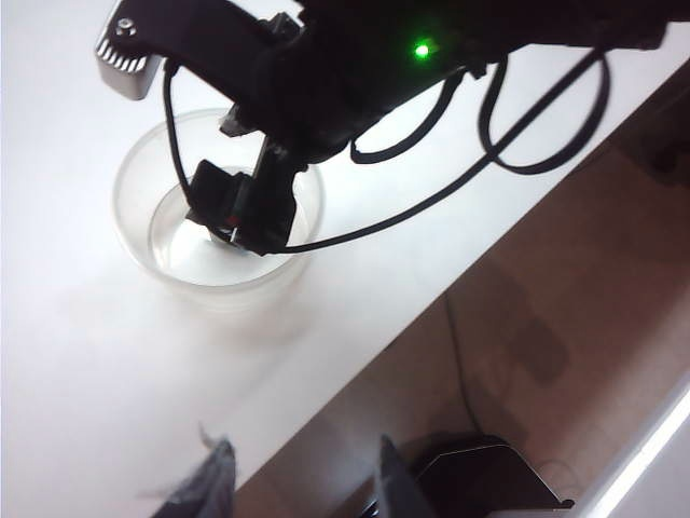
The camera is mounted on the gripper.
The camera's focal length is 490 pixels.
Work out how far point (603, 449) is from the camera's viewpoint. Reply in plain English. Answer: It's 113.1cm away.
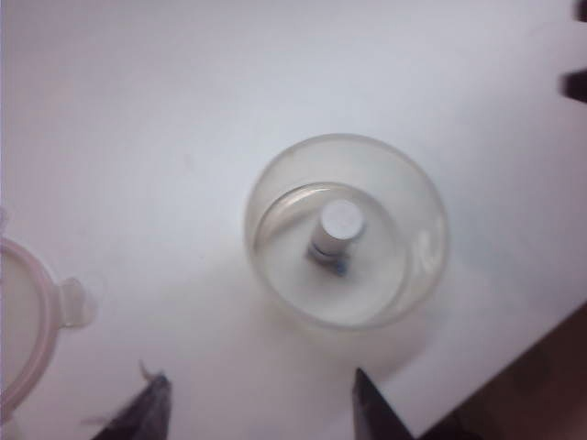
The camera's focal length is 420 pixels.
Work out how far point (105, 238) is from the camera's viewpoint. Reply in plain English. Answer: It's 35.4cm away.
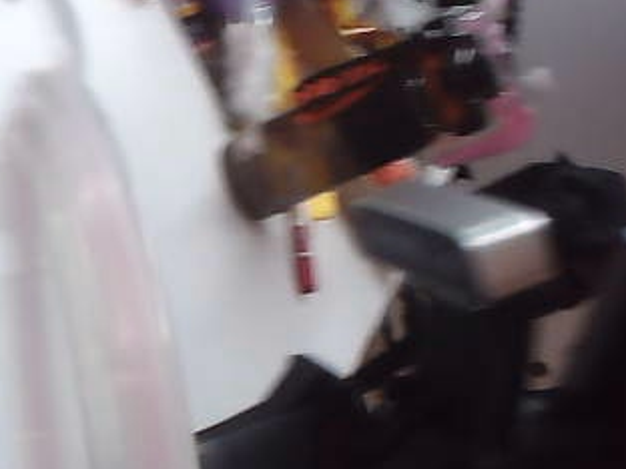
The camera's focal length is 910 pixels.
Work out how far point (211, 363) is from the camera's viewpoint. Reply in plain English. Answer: It's 57.5cm away.
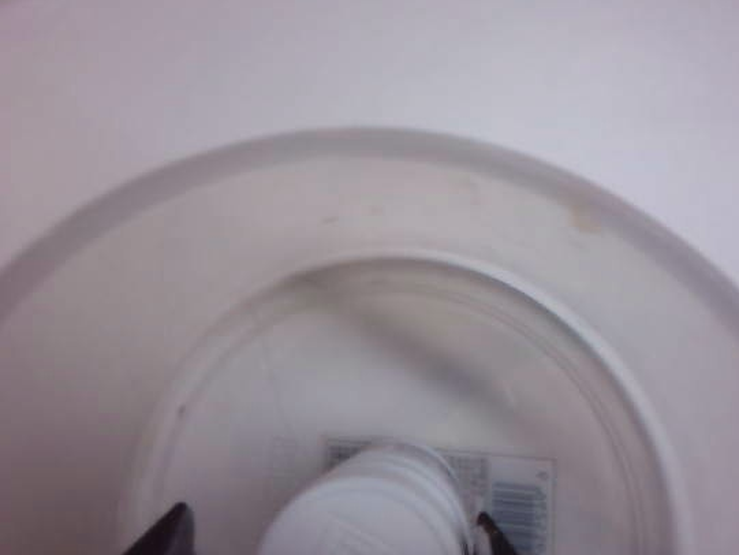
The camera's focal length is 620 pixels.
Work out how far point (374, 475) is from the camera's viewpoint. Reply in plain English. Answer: It's 9.7cm away.
